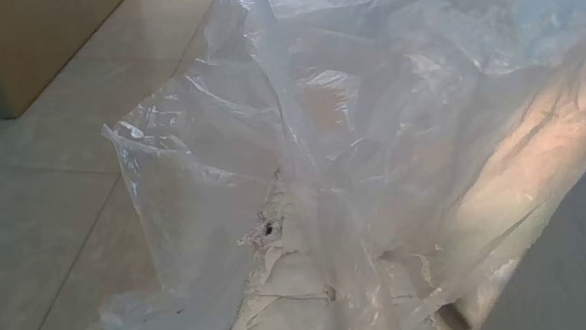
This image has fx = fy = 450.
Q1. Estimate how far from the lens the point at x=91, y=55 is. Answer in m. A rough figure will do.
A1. 1.6 m

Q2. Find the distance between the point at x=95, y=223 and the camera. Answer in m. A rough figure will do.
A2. 1.0 m

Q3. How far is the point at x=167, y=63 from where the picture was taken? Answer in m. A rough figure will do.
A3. 1.6 m

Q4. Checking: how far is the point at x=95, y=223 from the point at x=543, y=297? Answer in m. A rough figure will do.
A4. 0.9 m

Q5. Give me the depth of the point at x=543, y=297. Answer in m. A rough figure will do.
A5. 0.3 m

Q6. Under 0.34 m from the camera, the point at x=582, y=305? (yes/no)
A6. yes

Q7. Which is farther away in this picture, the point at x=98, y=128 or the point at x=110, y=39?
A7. the point at x=110, y=39

